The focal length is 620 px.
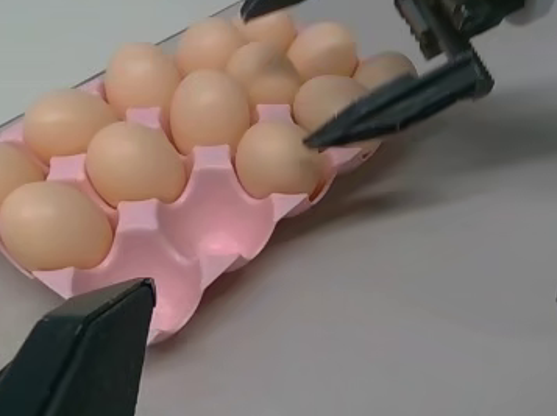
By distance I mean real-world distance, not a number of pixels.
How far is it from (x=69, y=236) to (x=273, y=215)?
3.28 inches

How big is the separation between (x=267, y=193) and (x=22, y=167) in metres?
0.106

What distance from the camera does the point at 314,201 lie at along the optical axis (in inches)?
11.42

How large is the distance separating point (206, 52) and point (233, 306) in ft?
0.483

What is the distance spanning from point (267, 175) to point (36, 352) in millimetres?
206

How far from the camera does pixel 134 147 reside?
0.886 ft

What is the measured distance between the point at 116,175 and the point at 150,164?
15 millimetres

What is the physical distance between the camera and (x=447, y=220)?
313mm

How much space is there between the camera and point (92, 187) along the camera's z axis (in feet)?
0.891

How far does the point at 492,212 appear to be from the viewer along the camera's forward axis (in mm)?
318

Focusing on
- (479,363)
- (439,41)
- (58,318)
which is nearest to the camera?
(58,318)

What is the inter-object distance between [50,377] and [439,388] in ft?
0.663

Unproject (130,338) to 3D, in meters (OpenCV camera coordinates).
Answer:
(-0.021, 0.019, 0.088)

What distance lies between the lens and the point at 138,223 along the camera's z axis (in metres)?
0.255

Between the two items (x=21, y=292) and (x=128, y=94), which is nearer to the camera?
(x=21, y=292)

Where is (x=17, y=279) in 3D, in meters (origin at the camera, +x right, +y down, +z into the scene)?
(-0.115, 0.032, 0.274)

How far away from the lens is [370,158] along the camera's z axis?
13.81 inches

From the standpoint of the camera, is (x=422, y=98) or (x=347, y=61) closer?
(x=422, y=98)

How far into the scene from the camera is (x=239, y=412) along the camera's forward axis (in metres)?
0.229

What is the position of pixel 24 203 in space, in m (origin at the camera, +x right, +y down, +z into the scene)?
(-0.098, -0.001, 0.242)

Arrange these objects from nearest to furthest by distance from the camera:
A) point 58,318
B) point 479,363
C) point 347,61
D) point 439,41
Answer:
point 58,318 < point 479,363 < point 439,41 < point 347,61

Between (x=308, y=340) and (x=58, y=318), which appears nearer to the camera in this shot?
(x=58, y=318)

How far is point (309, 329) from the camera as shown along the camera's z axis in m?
0.260
